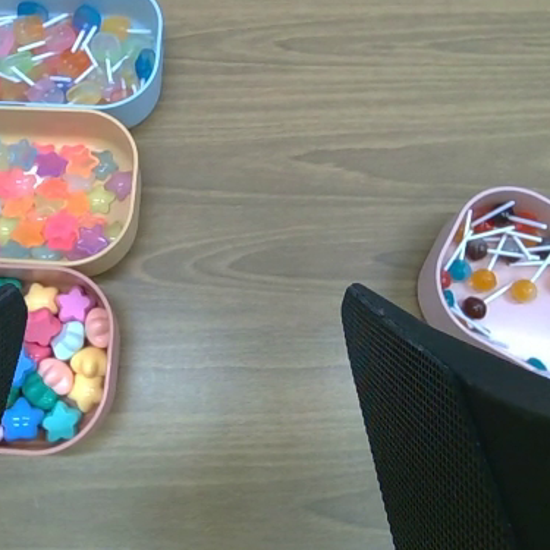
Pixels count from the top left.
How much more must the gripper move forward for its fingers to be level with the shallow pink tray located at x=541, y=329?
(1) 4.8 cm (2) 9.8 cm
2

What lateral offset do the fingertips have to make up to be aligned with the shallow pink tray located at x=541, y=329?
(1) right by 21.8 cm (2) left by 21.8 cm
1

